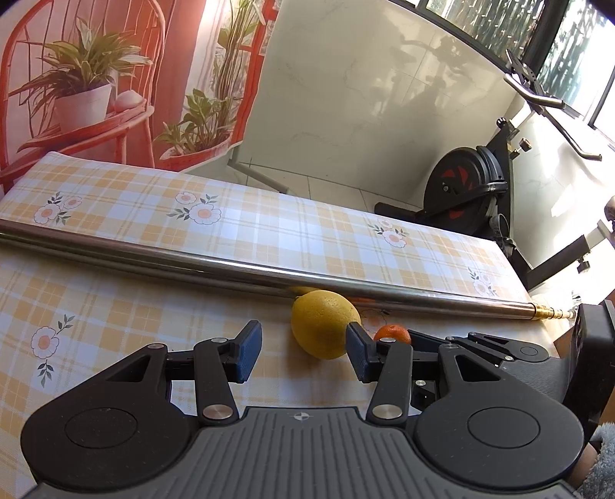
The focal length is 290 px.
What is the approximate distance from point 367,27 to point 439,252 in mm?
1076

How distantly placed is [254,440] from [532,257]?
1336mm

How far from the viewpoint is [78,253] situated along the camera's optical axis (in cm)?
21.5

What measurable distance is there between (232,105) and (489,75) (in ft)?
4.271

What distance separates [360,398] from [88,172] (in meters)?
0.446

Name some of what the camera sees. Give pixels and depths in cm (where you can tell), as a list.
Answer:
- orange (392, 333)
- exercise bike (473, 184): 102.9 cm

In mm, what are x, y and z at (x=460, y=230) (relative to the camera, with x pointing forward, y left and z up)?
(1090, -673, 124)

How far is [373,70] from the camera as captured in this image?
41.01 inches

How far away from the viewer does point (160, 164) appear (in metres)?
0.755

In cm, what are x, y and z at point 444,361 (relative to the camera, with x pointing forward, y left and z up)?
(8.3, -4.7, -3.4)

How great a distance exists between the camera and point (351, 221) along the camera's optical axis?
41.4 centimetres

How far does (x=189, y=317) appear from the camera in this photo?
9.22 inches

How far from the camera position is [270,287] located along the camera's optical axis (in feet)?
0.861

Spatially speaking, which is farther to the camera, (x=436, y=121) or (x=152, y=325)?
(x=436, y=121)

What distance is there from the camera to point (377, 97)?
113.7cm

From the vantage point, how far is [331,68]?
1.027 meters

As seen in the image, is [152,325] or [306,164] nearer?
[152,325]

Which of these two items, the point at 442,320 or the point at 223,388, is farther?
the point at 442,320
